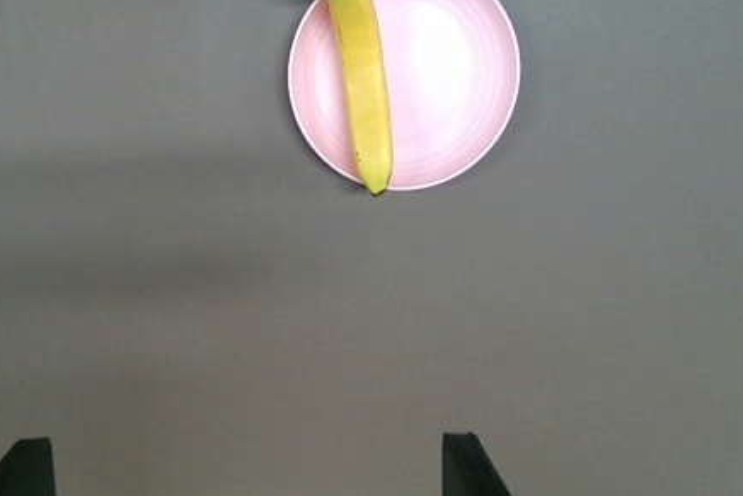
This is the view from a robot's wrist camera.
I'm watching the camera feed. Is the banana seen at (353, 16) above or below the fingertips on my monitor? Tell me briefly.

The banana seen at (353, 16) appears above the fingertips in the picture.

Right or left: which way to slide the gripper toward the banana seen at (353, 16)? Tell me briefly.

Right for the banana seen at (353, 16).

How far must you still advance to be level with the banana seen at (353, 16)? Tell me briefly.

That'd be 37.1 centimetres.

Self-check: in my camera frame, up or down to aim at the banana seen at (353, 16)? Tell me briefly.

In the picture, up.

